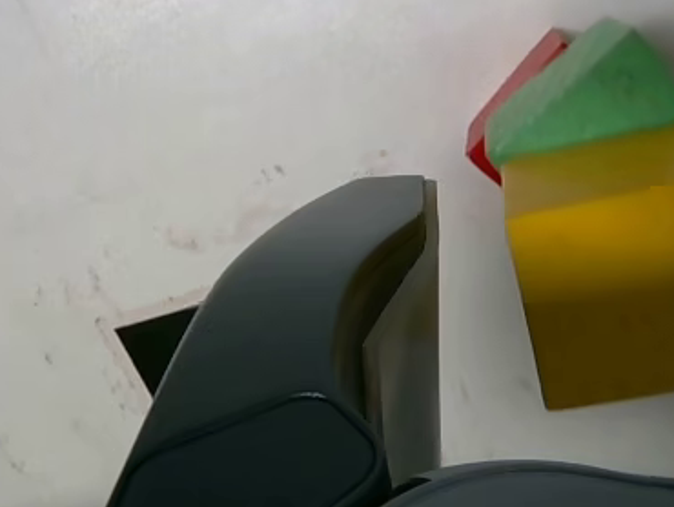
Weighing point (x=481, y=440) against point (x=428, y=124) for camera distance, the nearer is point (x=428, y=124).
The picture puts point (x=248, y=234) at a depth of 10.2 in.
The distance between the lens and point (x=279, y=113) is 9.4 in.
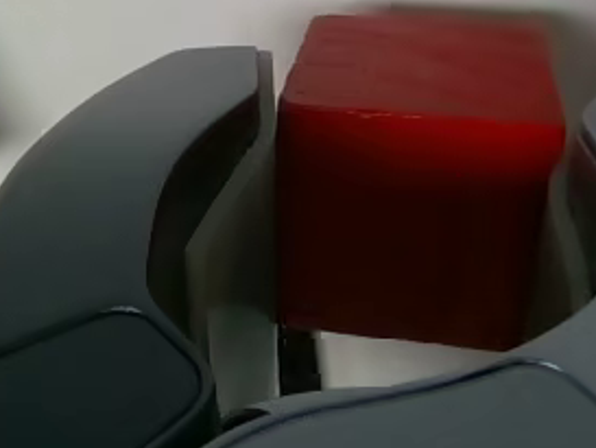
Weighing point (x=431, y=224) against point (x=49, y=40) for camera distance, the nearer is point (x=431, y=224).
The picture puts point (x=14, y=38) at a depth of 7.2 in.
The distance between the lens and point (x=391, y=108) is 4.5 in.
